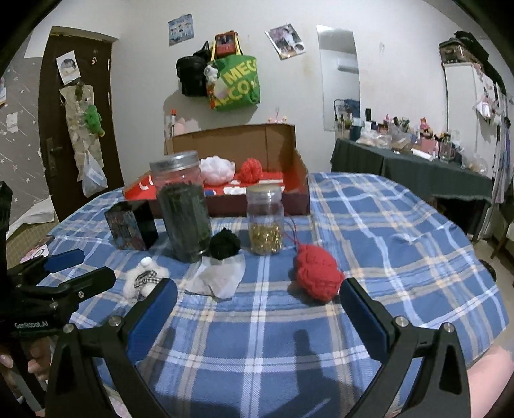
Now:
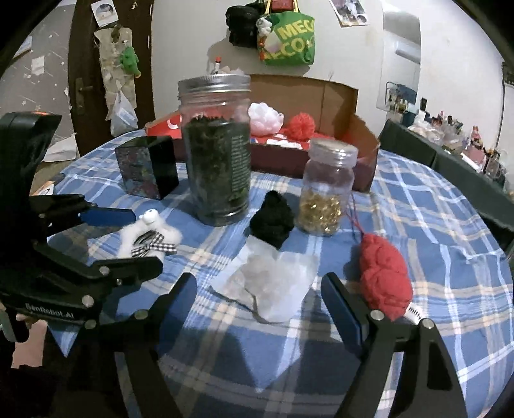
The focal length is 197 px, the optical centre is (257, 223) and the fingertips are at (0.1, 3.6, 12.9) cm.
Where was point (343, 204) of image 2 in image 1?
[281, 228]
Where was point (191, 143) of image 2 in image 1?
[166, 207]
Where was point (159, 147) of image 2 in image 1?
[140, 209]
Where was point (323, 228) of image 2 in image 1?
[270, 249]
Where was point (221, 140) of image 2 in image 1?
[185, 201]
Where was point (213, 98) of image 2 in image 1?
[175, 173]
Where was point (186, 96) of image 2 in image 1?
[156, 173]
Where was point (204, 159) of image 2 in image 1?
[176, 217]
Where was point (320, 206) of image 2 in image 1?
[263, 234]
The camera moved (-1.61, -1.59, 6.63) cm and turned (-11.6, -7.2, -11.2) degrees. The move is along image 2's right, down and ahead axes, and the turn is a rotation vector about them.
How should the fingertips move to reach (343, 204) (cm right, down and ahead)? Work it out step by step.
Same point in image 1: (281, 228)
Lens distortion: too large to triangulate
Depth by eye ≈ 15.8 cm
Right of the camera ≈ 7.4 cm
Down from the camera ≈ -1.6 cm
Offset = (right, down, depth) - fingertips = (7.4, -1.6, 15.8) - (0.1, 3.6, 12.9) = (7.3, -5.2, 2.9) cm
Between the fingers? no
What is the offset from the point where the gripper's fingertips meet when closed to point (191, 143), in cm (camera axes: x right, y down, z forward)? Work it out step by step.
Same point in image 1: (166, 207)
Lens distortion: too large to triangulate
Depth by eye ≈ 13.6 cm
Right of the camera ≈ -5.0 cm
Down from the camera ≈ -6.1 cm
Offset = (right, down, depth) - fingertips = (-5.0, -6.1, 13.6) - (0.1, 3.6, 12.9) = (-5.1, -9.7, 0.7) cm
Between the fingers? no
